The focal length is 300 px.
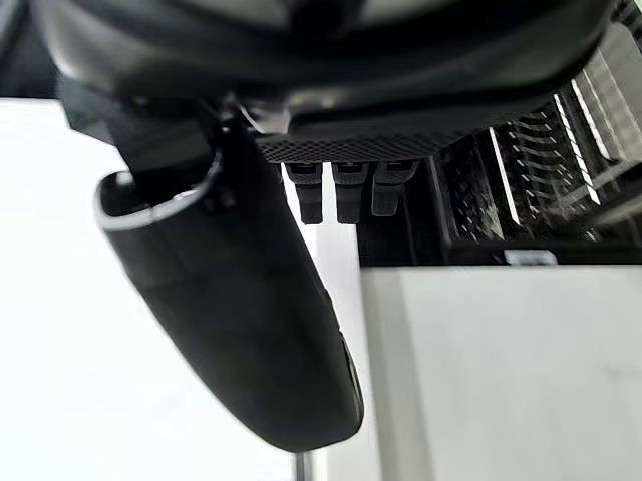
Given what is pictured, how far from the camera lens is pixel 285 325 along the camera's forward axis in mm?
62

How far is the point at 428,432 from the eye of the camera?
0.875ft

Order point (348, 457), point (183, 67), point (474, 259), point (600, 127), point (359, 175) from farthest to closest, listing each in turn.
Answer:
point (600, 127)
point (474, 259)
point (348, 457)
point (359, 175)
point (183, 67)

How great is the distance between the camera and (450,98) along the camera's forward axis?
0.05 metres

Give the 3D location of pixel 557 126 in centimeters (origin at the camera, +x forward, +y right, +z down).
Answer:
(42.2, 32.8, -17.1)

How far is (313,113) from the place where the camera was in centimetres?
5.2

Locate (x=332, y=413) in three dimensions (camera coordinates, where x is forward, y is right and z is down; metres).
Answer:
(0.078, 0.002, 0.043)

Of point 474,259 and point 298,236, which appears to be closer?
point 298,236

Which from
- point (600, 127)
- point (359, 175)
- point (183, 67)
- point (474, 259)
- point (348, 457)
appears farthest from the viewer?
point (600, 127)

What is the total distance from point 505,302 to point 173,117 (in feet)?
1.18

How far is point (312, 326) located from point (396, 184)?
0.312ft

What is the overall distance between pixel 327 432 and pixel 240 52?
8.6 cm

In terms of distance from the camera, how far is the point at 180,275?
0.05 metres

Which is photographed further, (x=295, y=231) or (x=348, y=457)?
(x=348, y=457)

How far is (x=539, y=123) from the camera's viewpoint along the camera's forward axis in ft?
1.40

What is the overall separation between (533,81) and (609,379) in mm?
405

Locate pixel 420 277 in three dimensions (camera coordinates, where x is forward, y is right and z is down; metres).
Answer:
(0.315, 0.100, 0.032)

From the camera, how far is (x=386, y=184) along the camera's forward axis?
14.2cm

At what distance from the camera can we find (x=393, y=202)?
158 millimetres

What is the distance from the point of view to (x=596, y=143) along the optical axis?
0.42m

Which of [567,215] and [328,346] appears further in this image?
[567,215]

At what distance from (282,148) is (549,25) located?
53mm

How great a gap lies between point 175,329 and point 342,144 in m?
0.06
